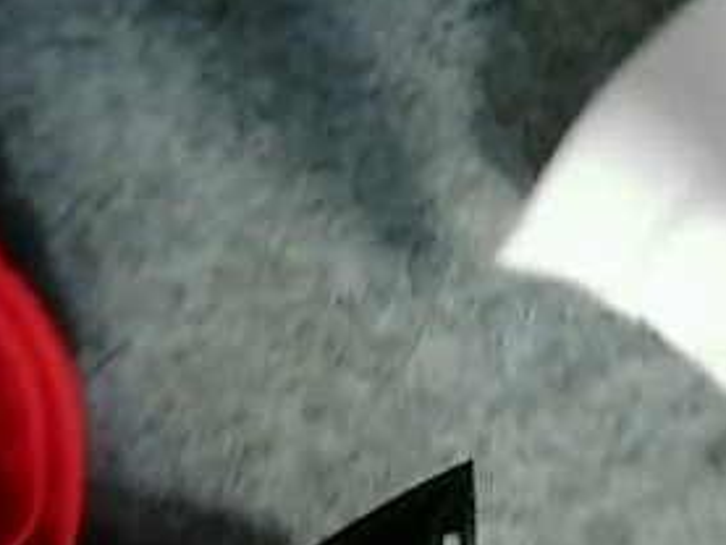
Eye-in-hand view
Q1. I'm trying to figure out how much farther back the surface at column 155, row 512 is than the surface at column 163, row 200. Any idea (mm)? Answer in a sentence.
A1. The surface at column 155, row 512 is more remote from the camera than the surface at column 163, row 200 by 24 millimeters.

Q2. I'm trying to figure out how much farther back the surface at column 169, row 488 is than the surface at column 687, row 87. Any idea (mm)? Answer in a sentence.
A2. The surface at column 169, row 488 is more remote from the camera than the surface at column 687, row 87 by 43 millimeters.

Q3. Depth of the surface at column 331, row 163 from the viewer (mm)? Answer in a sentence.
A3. The depth of the surface at column 331, row 163 is 125 millimeters.

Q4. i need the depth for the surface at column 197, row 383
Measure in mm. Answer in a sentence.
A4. The camera is separated from the surface at column 197, row 383 by 143 millimeters.

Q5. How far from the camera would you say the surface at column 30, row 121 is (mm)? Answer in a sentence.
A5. The scene depth at the surface at column 30, row 121 is 129 millimeters.

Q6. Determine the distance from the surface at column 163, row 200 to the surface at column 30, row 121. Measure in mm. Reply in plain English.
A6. Straight-line distance, the surface at column 163, row 200 to the surface at column 30, row 121: 15 millimeters.

